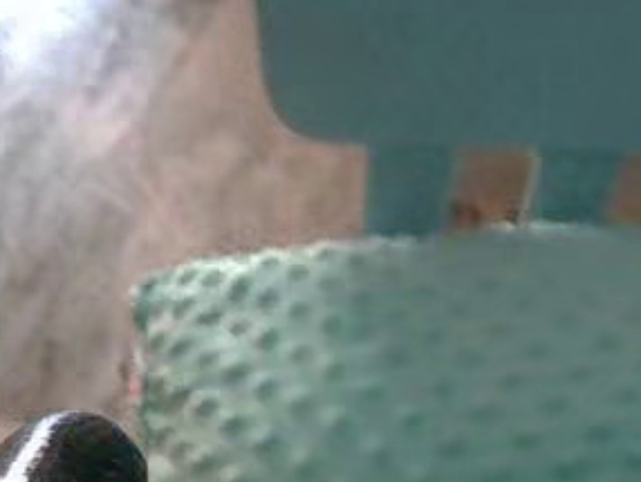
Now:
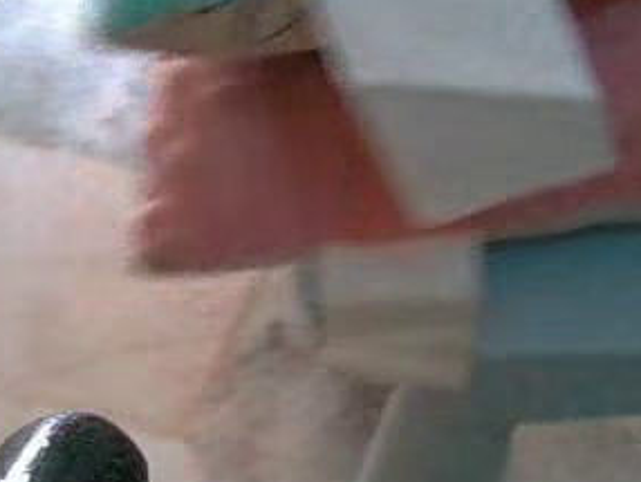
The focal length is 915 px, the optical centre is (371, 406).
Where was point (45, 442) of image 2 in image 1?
on the gripper
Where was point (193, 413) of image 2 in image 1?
out of view
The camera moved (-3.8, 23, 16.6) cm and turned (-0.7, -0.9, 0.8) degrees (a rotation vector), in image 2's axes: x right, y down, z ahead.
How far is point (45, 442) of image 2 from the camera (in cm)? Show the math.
Match in image 1: it moves with the camera, so can't triangulate
Depth by eye ≈ 8.8 cm
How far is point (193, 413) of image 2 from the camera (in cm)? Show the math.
Match in image 1: out of view, so can't triangulate
Depth by eye ≈ 61.2 cm
